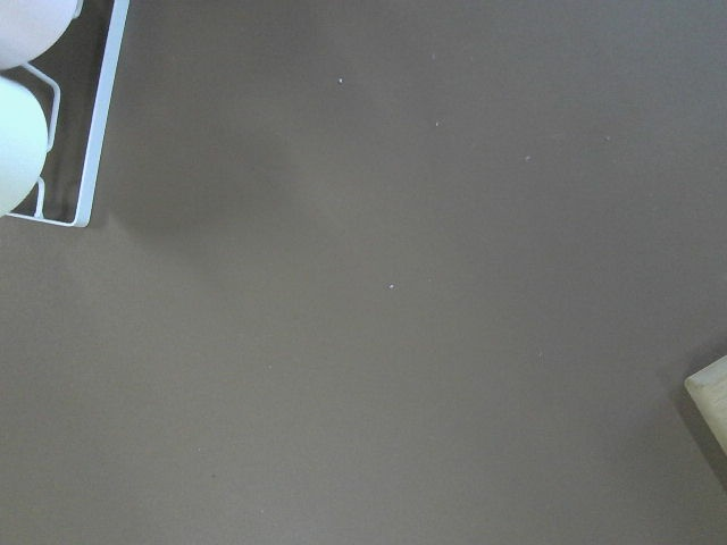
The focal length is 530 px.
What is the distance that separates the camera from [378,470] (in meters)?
0.33

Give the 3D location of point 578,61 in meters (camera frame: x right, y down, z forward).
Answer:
(0.131, -0.131, 0.323)

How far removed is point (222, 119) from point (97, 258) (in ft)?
0.39

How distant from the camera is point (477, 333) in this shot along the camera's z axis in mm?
329

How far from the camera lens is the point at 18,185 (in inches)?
9.51

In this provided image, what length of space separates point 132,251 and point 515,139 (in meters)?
0.25

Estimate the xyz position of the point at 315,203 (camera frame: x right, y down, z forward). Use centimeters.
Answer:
(-3.0, -4.5, 32.9)

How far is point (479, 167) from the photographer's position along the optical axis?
1.070ft

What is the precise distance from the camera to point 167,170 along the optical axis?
0.33 m

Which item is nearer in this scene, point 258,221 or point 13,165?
point 13,165

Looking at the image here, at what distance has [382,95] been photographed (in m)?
0.33

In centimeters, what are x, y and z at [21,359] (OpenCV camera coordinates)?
(-21.9, 5.3, 33.6)

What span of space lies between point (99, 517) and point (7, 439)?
0.253 ft

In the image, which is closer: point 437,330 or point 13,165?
point 13,165

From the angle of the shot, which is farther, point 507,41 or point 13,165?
point 507,41

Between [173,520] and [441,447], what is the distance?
0.18 metres

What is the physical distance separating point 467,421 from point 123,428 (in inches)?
8.58

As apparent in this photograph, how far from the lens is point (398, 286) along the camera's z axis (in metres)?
0.33

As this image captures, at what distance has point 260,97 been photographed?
32.8cm

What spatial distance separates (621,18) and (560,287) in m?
0.17

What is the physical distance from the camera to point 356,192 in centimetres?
32.8
